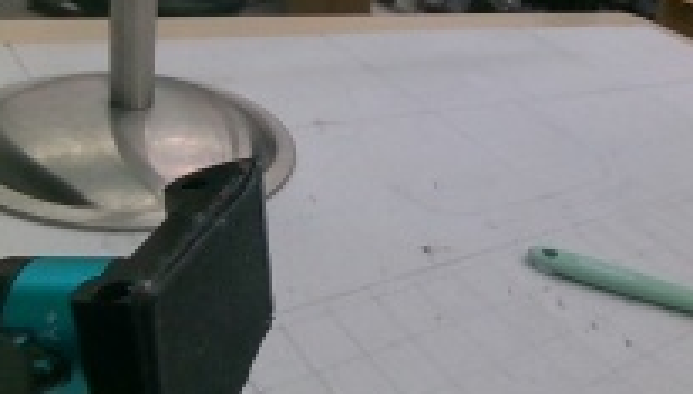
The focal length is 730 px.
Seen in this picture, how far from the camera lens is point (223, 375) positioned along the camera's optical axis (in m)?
0.084

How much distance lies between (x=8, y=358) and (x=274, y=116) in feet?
1.089

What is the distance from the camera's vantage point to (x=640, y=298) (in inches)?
11.84

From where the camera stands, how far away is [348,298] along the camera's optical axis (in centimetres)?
27.6

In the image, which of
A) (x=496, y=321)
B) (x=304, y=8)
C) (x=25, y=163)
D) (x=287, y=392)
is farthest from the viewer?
(x=304, y=8)

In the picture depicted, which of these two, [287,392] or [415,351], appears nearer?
[287,392]

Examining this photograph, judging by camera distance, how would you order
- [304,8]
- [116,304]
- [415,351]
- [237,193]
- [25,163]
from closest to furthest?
[116,304], [237,193], [415,351], [25,163], [304,8]

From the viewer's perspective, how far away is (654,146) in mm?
447

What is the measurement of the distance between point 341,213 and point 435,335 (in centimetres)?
8.2

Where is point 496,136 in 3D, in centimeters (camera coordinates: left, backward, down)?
(-8.8, -42.2, -3.6)

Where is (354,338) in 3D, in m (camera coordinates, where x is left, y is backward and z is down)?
(-0.004, -0.258, 0.049)

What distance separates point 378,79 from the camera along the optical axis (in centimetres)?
47.2

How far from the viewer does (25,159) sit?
314mm

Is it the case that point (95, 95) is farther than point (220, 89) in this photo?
No

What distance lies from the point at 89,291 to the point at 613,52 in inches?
24.47

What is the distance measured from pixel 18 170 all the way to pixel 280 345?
0.136 m

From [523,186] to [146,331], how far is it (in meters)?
0.325

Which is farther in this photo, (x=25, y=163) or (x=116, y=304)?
(x=25, y=163)

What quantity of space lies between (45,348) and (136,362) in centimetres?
1.5

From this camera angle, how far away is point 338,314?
26.7 cm

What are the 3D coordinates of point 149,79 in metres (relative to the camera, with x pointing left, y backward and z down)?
(0.086, -0.337, -0.053)

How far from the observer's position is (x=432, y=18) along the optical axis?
0.609 metres

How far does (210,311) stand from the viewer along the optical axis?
0.081 metres
